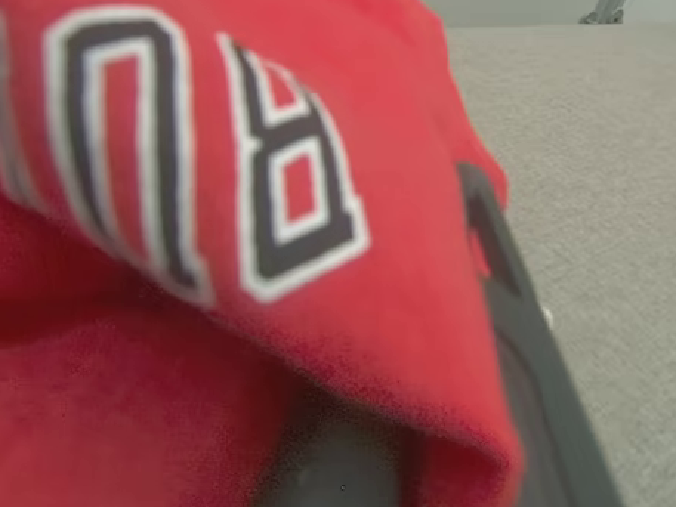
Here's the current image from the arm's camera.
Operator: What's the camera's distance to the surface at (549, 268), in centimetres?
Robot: 25.6
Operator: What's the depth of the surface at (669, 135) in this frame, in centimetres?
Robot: 36.4
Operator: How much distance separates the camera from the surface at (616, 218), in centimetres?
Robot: 28.9
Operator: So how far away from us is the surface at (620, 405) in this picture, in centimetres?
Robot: 21.5
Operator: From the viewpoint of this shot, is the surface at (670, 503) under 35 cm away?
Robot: yes
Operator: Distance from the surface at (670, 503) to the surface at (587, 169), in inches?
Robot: 6.4
